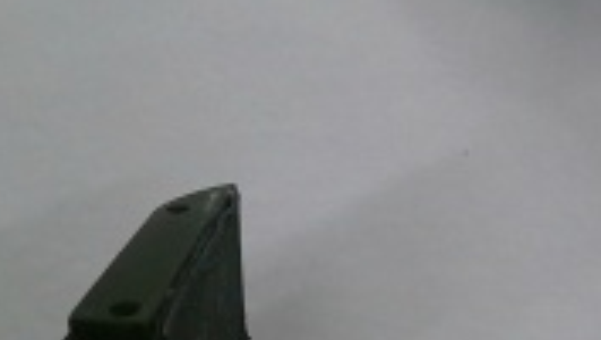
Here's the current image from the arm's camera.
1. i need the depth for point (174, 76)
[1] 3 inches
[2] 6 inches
2
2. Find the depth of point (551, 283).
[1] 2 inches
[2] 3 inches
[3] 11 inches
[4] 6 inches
4
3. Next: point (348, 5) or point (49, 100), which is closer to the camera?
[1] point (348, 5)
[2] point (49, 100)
2
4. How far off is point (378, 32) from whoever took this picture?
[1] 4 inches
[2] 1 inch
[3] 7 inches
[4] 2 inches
3
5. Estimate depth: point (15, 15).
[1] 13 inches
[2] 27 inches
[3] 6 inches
3
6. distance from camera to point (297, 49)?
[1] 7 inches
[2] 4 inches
1
